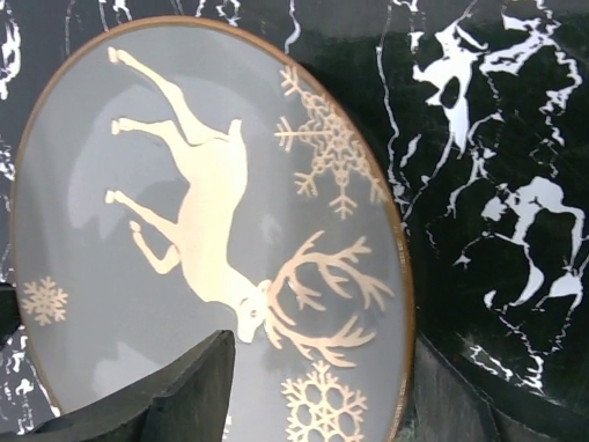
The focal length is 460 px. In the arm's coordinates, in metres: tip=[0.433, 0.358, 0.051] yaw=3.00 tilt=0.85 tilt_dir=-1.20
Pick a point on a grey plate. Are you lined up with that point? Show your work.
Grey plate: pixel (199, 193)
Spot straight below the gripper: (345, 329)
Offset right in the picture: about -0.067 m
Offset up in the picture: about 0.050 m
Picture right, in the arm's axes = (cos(yaw), sin(yaw)) = (cos(3.00), sin(3.00)) = (-0.990, 0.141)
Picture up, in the arm's axes = (-sin(yaw), cos(yaw)) = (-0.141, -0.990)
Move = offset right * picture right + offset up * picture up = -0.067 * (-0.990, 0.141) + 0.050 * (-0.141, -0.990) = (0.059, -0.059) m
Goal = tip + move = (0.433, 0.358) + (0.059, -0.059) = (0.492, 0.299) m
Distance to move = sqrt(0.059^2 + (-0.059)^2) = 0.083 m
Lined up (within 0.02 m)? 0.083 >= 0.02, so no
